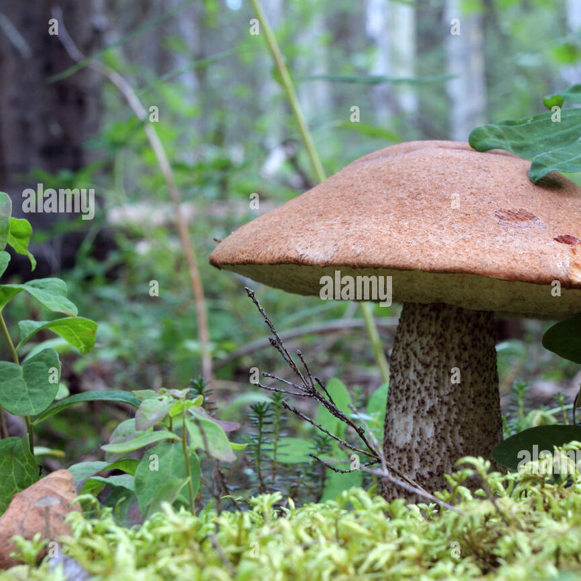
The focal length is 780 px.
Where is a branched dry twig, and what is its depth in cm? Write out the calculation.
Pixel: (330, 405)
Edges: (244, 289), (455, 510)
Size in pixels = sqrt((455 - 244)^2 + (510 - 289)^2) = 306 px
Physical size: about 9.2 cm
Distance from the camera = focal length * physical size / size in pixels = 780 * 9.2 / 306 = 23.5 cm
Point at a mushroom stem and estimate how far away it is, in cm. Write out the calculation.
Pixel: (439, 393)
Edges: (411, 499), (454, 307)
Size in pixels = sqrt((454 - 411)^2 + (499 - 307)^2) = 197 px
Physical size: about 6.7 cm
Distance from the camera = focal length * physical size / size in pixels = 780 * 6.7 / 197 = 26.5 cm
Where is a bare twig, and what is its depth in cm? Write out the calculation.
Pixel: (169, 185)
Edges: (57, 7), (211, 381)
Size in pixels = sqrt((211 - 57)^2 + (381 - 7)^2) = 404 px
Physical size: about 22.8 cm
Distance from the camera = focal length * physical size / size in pixels = 780 * 22.8 / 404 = 44.0 cm
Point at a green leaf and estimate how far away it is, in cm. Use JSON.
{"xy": [539, 130], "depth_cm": 25.6}
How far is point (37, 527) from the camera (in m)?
0.190
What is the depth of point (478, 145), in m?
0.257
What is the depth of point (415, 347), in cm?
26.8
